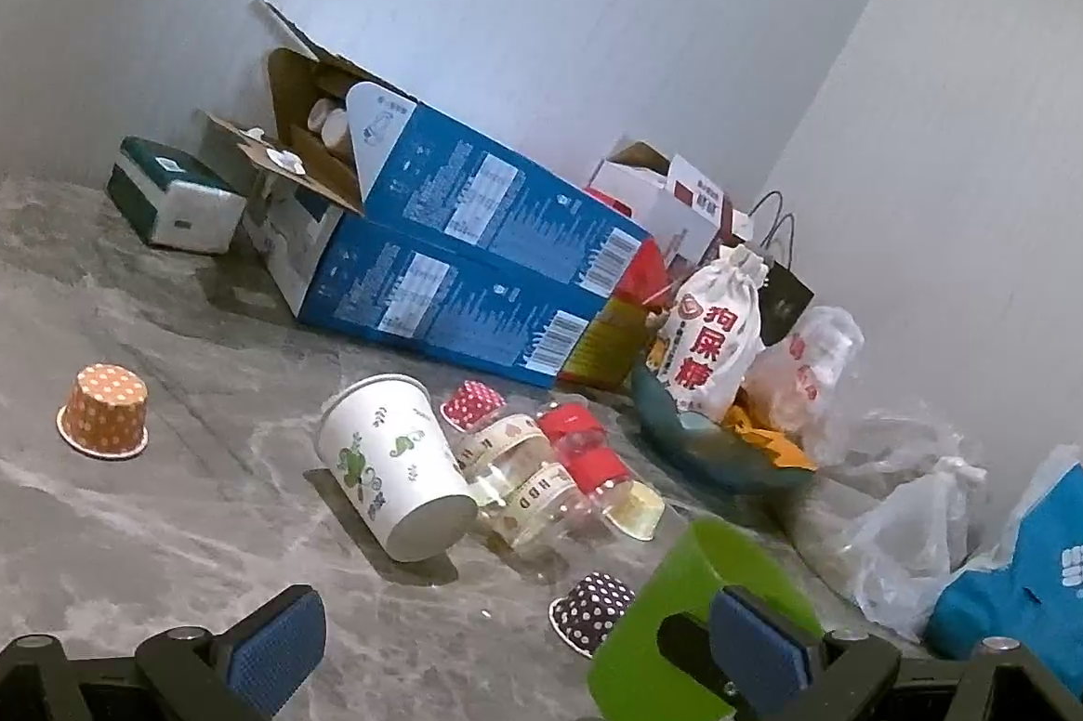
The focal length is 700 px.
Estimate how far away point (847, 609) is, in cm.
62.4
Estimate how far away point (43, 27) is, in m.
0.444
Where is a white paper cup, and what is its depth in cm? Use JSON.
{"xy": [378, 438], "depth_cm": 33.6}
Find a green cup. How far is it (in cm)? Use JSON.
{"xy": [647, 698], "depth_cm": 25.7}
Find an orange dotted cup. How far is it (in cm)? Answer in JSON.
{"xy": [99, 421], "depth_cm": 27.5}
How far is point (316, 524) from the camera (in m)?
0.332
